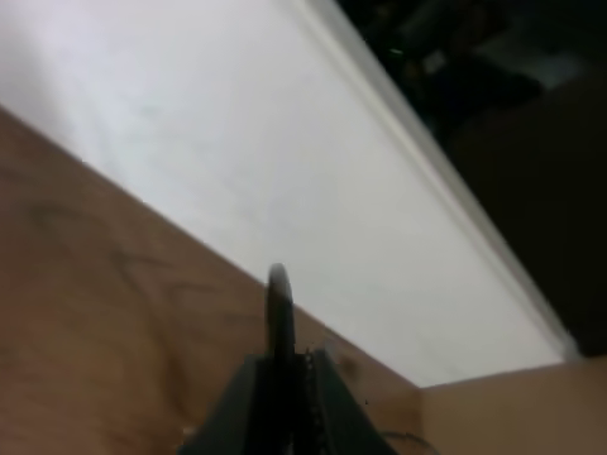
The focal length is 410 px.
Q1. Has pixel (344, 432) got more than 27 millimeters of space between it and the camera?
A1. Yes

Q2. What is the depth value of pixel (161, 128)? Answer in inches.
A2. 19.7

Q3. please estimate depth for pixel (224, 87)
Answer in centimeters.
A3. 45.5

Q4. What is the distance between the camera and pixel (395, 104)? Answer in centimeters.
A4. 48.0

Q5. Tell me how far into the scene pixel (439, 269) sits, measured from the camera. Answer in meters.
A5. 0.698

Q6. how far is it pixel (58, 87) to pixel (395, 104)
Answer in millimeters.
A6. 390

